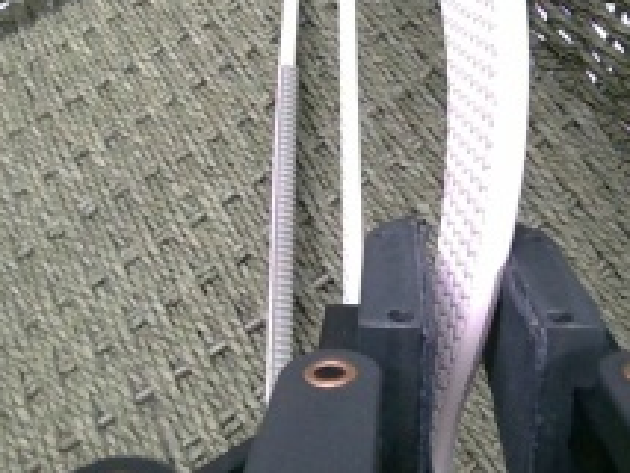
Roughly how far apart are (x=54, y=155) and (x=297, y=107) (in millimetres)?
94

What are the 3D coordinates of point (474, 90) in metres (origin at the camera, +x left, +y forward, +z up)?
(-0.023, 0.089, 0.021)

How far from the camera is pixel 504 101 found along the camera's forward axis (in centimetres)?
8.5

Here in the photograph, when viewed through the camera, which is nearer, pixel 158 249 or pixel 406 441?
pixel 406 441

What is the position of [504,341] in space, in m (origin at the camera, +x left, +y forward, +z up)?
(-0.026, 0.085, -0.014)

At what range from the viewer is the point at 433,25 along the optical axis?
24.2 cm

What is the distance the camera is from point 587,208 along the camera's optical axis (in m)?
0.20

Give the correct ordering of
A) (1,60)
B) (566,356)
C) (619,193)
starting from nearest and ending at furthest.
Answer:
(566,356) < (619,193) < (1,60)

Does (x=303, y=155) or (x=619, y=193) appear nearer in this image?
(x=619, y=193)

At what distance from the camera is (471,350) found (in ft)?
0.29

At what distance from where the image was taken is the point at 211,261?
8.72 inches

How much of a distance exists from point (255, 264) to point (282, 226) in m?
0.02

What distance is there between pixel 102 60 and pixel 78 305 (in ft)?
0.34

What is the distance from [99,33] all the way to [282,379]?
244mm

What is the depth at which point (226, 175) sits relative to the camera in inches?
9.24

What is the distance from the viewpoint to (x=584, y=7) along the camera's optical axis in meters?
0.19

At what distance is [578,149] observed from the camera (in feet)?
0.69
